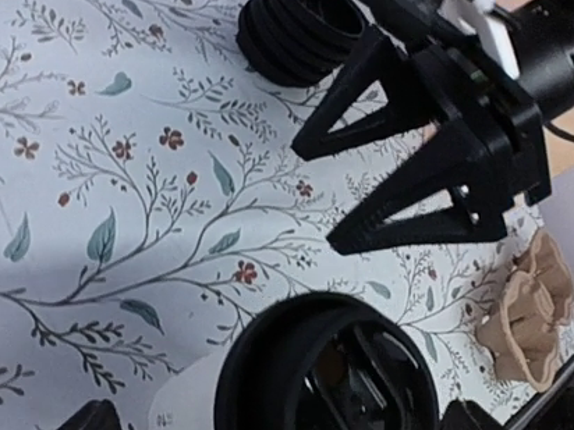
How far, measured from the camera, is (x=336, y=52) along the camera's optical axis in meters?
0.335

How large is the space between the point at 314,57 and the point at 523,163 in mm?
201

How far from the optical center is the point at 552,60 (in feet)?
0.587

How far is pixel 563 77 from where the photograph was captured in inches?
7.13

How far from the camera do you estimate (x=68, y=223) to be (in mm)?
230

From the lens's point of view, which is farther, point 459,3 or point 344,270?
point 344,270

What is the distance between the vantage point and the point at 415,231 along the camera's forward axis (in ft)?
0.682

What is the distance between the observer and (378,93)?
1.518ft

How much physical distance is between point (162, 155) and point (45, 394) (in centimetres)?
15.6

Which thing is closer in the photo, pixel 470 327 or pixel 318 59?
pixel 318 59

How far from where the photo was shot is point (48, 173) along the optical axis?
0.763 ft

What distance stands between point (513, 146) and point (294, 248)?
17.4 centimetres

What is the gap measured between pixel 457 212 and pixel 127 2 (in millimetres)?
273

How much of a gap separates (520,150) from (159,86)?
228 mm

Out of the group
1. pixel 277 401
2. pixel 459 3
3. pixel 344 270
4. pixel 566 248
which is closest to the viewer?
pixel 277 401

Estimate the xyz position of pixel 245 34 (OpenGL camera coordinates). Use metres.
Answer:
(-0.031, 0.138, -0.343)

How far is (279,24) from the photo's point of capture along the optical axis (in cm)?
32.3

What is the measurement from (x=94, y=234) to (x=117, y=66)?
0.394 ft

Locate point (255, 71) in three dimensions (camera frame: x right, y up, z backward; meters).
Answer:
(-0.025, 0.114, -0.366)

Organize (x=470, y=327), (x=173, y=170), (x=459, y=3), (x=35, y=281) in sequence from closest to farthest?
1. (x=459, y=3)
2. (x=35, y=281)
3. (x=173, y=170)
4. (x=470, y=327)

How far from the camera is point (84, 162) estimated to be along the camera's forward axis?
24.9 centimetres

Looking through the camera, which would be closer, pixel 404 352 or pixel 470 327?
pixel 404 352

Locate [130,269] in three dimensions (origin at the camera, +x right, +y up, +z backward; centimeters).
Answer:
(-8.3, -2.9, -24.1)
